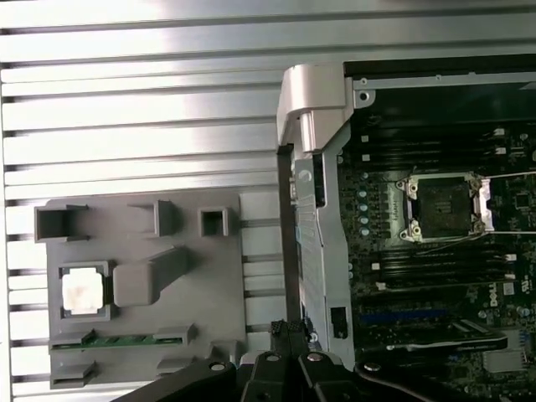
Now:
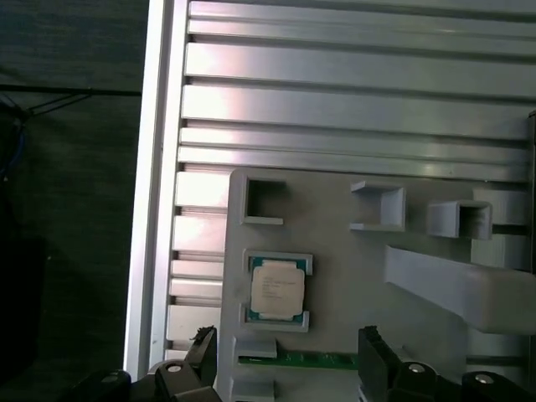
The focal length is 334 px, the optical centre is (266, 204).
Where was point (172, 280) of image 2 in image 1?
[11, 293]
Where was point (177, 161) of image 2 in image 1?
[5, 199]
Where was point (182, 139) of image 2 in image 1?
[6, 181]
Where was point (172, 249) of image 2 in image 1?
[8, 269]
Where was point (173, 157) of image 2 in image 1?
[3, 197]
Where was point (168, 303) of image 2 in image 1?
[9, 311]
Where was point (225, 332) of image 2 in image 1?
[52, 328]
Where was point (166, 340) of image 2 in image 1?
[10, 340]
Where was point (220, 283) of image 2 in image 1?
[46, 290]
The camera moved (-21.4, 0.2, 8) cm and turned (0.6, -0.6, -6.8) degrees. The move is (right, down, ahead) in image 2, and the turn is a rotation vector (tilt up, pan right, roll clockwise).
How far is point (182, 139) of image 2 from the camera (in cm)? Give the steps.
Same point in image 1: (6, 181)
Lens distortion: small
Without the rotation = (6, 181) rotated by (-0.6, 0.6, 6.8) degrees = (16, 155)
Disparity in x = 16 - 182 = -166 px
Pixels from centre = 16 - 266 = -250 px
Depth = (focal length * move right - pixels from centre * move ahead) / disparity = (334 * (-21.4) - (-250) * 8) / (-166) = (-7147.6 - (-2000)) / (-166) = -5147.6 / (-166) = 31.0 cm
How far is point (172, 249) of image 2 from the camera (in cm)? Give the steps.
Same point in image 1: (8, 269)
Lens distortion: small
Without the rotation = (8, 269) rotated by (-0.6, 0.6, 6.8) degrees = (7, 241)
Disparity in x = 7 - 172 = -165 px
Pixels from centre = 7 - 266 = -259 px
Depth = (focal length * move right - pixels from centre * move ahead) / disparity = (334 * (-21.4) - (-259) * 8) / (-165) = (-7147.6 - (-2072)) / (-165) = -5075.6 / (-165) = 30.8 cm
